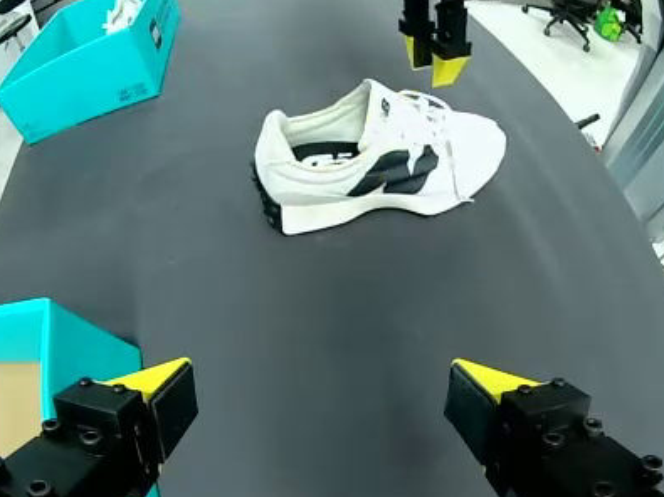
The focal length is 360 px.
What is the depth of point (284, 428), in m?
0.271
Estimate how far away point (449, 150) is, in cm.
34.5
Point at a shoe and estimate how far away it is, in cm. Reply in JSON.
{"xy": [384, 148], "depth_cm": 31.5}
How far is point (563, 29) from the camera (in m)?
2.191
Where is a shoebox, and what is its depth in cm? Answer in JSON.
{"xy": [78, 73], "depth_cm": 42.1}
